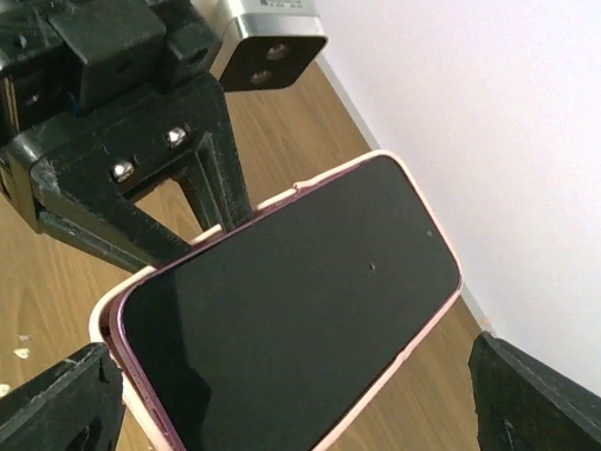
(1) How far does the TCP still need to travel forward to reach the level of the pink case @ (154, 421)?
Solution: Around 0.011 m.
(2) distance gripper fingertips→the phone?
Solution: Around 0.045 m.
(3) Looking down from my wrist, is the pink case off to my left? Reply YES or NO.
Solution: YES.
(4) by how far is the pink case above or below the gripper axis in the wrist cam image
Solution: Down 0.031 m.
